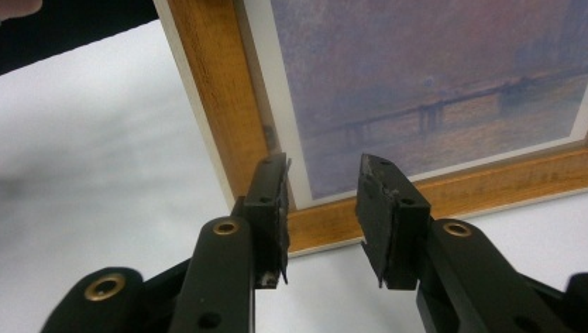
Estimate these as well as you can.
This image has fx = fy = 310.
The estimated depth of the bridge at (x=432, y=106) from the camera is 15 centimeters.
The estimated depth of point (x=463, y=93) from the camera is 15 centimeters.
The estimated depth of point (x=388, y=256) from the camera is 8 centimeters.
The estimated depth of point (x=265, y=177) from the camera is 9 centimeters.
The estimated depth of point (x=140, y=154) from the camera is 27 centimeters.
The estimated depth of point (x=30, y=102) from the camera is 34 centimeters.
